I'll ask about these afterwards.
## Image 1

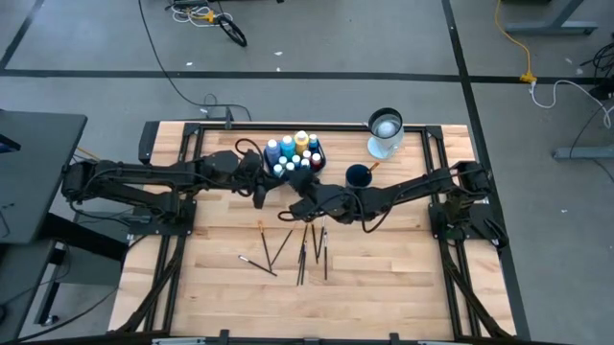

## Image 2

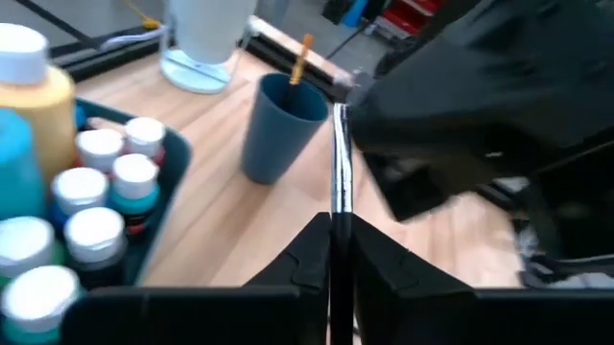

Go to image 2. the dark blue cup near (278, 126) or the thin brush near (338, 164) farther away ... The dark blue cup
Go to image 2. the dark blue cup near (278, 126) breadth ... 7.2 centimeters
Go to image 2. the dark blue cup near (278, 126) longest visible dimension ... 12.5 centimeters
